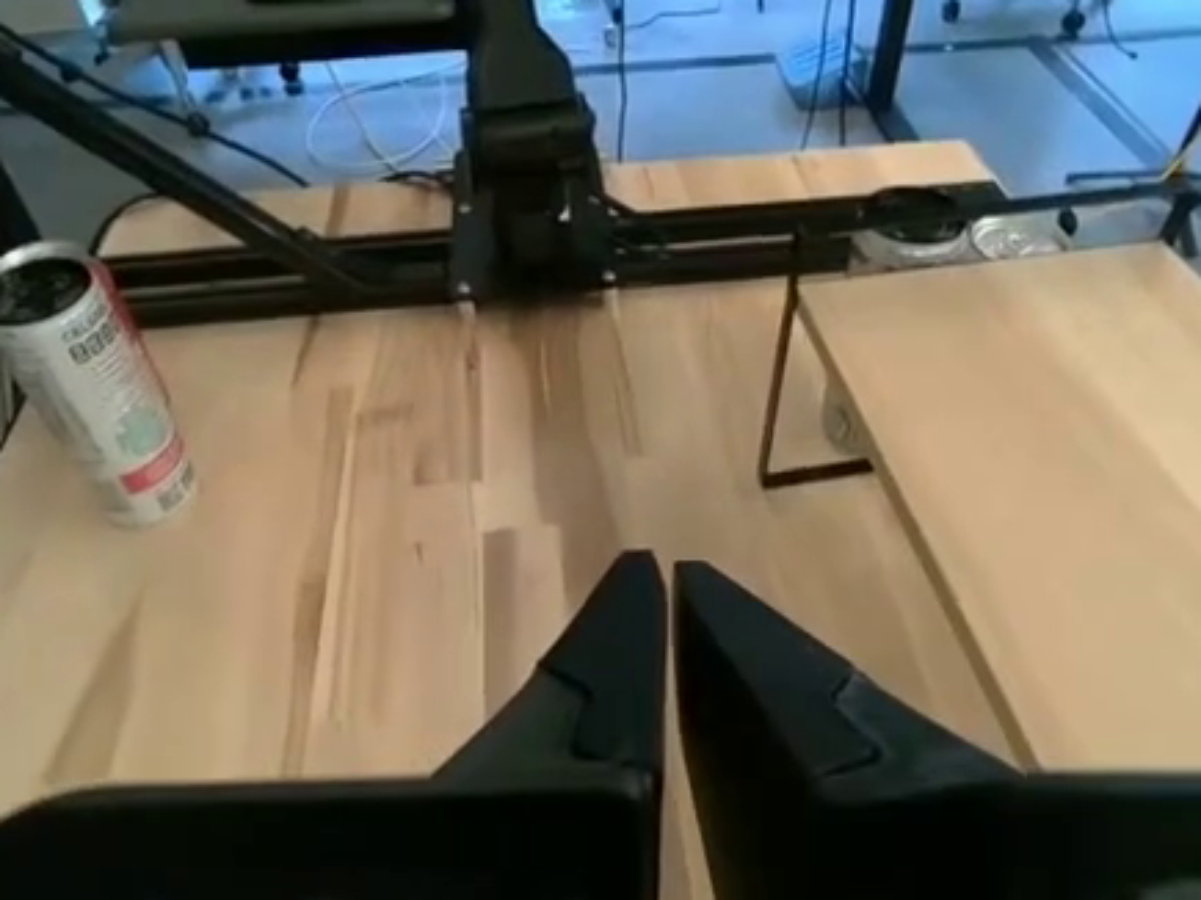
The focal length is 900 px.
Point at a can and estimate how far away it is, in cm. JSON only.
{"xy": [48, 307], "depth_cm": 43.3}
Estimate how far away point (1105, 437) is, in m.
0.365
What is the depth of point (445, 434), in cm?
58.6
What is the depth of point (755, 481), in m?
0.550
